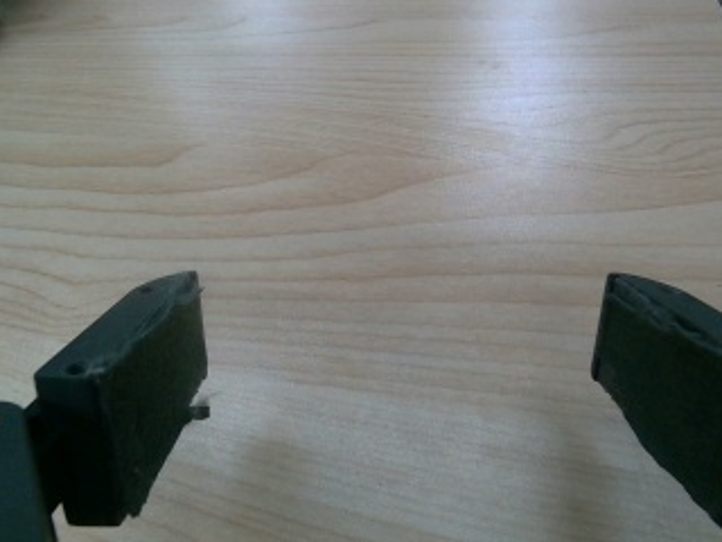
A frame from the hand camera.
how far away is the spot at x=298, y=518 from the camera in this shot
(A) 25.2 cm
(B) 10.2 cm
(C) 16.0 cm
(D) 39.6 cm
B
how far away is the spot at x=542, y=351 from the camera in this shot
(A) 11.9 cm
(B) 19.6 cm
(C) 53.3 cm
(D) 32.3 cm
A
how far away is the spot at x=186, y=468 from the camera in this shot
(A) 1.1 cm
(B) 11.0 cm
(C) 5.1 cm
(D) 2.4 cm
B
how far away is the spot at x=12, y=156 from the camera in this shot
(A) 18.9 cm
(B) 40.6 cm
A
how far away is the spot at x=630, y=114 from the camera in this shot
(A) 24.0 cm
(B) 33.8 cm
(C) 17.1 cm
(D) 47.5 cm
C
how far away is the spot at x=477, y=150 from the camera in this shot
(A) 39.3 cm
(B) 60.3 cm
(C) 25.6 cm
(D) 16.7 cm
D
